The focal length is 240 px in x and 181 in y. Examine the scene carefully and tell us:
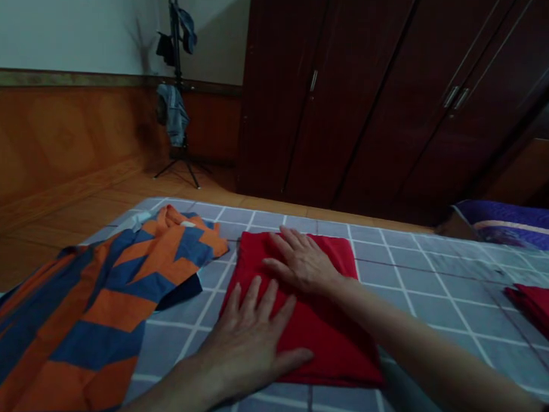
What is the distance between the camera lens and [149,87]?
168.0 centimetres

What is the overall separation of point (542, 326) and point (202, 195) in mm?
1698

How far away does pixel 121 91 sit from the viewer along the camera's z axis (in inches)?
57.47

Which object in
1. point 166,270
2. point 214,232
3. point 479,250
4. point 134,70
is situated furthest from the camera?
point 134,70

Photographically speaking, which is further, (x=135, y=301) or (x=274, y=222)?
(x=274, y=222)

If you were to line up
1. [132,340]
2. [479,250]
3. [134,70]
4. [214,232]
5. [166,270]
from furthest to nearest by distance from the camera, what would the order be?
[134,70] > [479,250] > [214,232] > [166,270] > [132,340]

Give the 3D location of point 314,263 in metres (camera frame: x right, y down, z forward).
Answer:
(0.062, 0.114, 0.378)

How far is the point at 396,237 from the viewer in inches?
21.19

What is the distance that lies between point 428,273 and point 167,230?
18.83 inches

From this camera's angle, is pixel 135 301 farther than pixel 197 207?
No

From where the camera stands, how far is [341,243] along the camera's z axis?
0.467 metres

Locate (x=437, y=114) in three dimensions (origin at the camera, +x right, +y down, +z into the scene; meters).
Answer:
(0.848, -0.629, 1.119)

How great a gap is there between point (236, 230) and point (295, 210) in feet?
3.797

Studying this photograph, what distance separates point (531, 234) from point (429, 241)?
2.475 ft

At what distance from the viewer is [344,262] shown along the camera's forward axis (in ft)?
1.405

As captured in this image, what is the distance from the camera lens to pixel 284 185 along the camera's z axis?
167.6cm

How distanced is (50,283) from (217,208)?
0.298 m

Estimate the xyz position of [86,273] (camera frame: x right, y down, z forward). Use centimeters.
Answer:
(-25.8, 12.0, 35.5)

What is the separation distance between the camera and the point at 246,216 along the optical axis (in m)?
0.554

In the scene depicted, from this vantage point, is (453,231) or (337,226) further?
(453,231)

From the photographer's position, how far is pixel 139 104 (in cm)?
165.1

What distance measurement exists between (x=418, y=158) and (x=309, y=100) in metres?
0.765

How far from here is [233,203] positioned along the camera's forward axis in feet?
5.515
